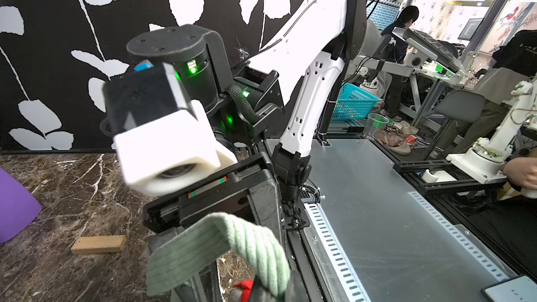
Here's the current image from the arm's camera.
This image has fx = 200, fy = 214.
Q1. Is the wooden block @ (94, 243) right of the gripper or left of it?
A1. Left.

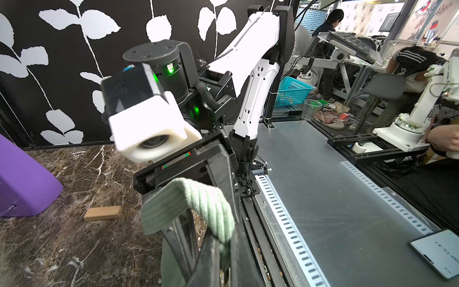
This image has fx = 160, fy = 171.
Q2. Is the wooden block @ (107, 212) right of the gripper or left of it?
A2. Left.

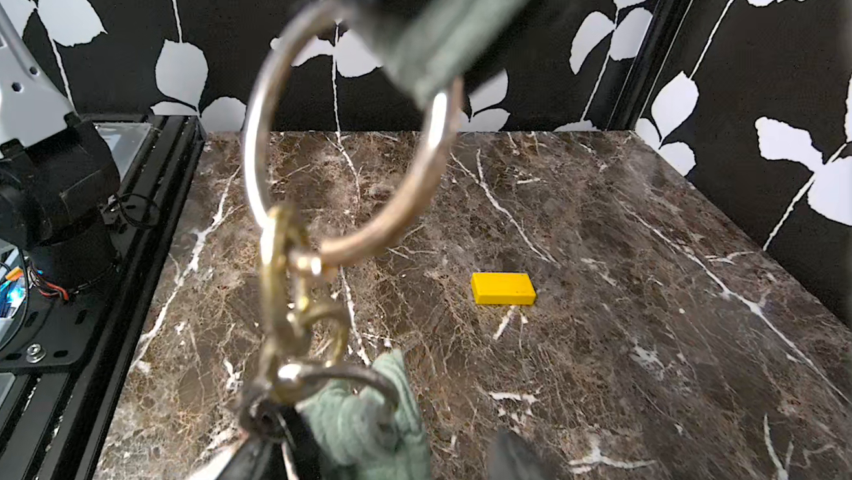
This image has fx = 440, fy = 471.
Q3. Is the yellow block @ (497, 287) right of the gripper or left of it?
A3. Right.

